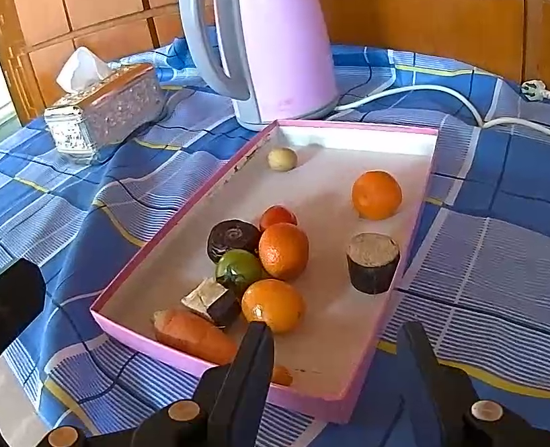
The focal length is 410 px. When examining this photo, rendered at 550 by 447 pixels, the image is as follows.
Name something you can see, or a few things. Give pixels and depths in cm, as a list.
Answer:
- pink tray (329, 335): 24.9 cm
- silver tissue box (101, 111): 55.0 cm
- carrot (192, 334): 23.8 cm
- pink electric kettle (269, 31): 43.9 cm
- small tan round fruit (281, 158): 41.5 cm
- green fruit (237, 270): 27.3 cm

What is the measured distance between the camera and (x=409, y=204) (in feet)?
1.107

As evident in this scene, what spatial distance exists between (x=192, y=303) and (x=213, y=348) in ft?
0.128

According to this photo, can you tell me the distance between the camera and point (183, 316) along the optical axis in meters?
0.248

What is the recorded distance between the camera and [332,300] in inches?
10.71

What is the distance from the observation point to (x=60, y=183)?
55.1 centimetres

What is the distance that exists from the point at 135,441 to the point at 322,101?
0.482 meters

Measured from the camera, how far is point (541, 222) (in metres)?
0.297

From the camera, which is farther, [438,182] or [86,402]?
[438,182]

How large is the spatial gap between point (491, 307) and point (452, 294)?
2.9 centimetres

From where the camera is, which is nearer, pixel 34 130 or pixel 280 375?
pixel 280 375

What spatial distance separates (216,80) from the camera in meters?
0.446

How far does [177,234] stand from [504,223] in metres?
0.275

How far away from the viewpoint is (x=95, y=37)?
3.174ft

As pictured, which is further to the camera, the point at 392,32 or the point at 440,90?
the point at 392,32

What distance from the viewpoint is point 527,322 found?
223mm

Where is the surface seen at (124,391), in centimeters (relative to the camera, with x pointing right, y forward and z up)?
(-10.3, 24.8, -11.1)

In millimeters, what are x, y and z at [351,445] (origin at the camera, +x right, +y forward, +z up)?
(36, 188, -115)
